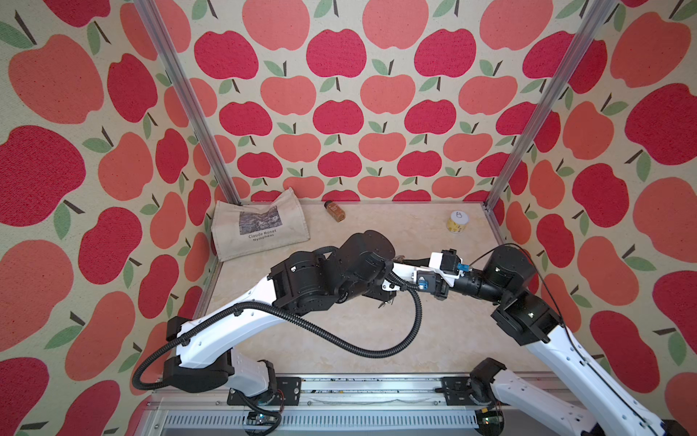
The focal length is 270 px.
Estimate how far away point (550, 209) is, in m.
0.895
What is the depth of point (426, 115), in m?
0.980
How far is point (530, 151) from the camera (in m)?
1.006
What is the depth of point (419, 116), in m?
0.979
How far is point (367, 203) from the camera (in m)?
1.270
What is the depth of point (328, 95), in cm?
92.6
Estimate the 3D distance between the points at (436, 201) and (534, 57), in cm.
62.3
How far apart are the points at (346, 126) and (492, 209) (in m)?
0.795
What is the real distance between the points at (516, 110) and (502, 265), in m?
0.767
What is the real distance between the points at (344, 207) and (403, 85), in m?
0.543
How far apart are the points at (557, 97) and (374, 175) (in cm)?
67.6
